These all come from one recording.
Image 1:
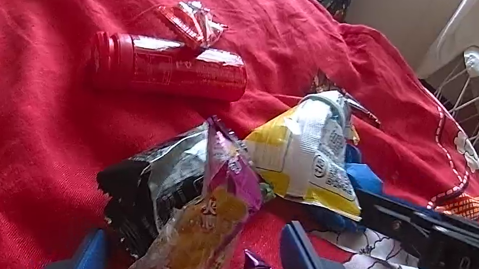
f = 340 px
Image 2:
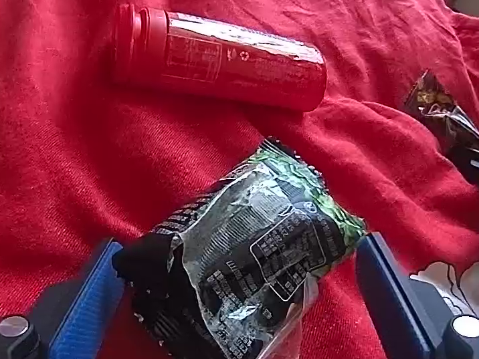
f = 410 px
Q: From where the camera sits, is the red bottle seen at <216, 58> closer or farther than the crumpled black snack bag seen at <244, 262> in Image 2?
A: farther
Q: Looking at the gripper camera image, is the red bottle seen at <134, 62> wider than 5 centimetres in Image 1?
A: no
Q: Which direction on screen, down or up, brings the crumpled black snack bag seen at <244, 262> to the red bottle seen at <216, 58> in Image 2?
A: up
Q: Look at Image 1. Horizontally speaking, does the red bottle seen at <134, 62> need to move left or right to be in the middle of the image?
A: right
